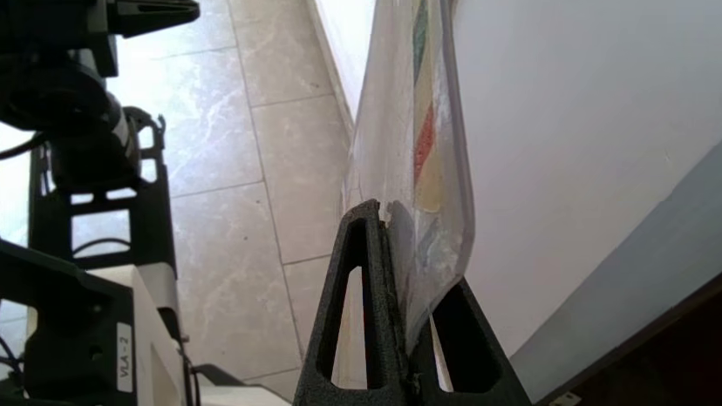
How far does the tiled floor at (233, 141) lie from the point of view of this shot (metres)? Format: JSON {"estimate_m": 1.876}
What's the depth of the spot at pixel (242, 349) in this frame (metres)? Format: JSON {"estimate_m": 1.468}
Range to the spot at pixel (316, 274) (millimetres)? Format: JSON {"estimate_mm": 1602}
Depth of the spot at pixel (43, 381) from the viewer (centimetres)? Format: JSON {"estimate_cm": 29.0}
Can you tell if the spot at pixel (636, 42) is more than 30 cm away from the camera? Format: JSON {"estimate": true}
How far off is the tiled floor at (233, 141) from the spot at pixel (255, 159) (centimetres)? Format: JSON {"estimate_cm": 11.0}
